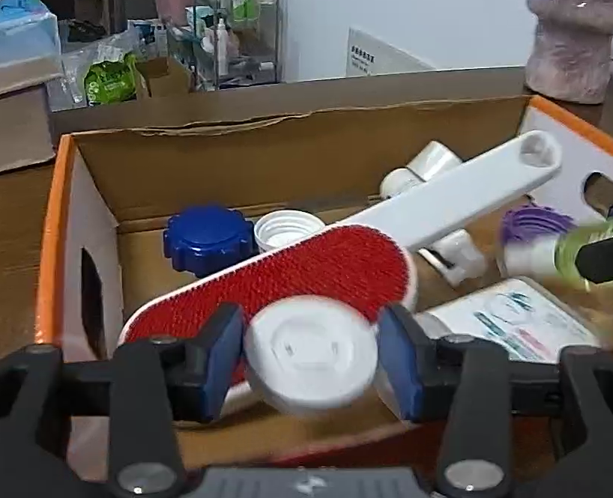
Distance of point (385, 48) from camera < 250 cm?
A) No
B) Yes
B
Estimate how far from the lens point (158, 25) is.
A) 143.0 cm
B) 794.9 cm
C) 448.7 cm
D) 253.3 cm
D
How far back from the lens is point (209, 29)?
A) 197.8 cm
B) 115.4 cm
A
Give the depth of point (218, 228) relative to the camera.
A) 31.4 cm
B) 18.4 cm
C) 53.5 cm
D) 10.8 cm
A
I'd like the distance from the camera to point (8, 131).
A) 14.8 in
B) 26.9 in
A
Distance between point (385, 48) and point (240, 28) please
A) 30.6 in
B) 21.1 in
A
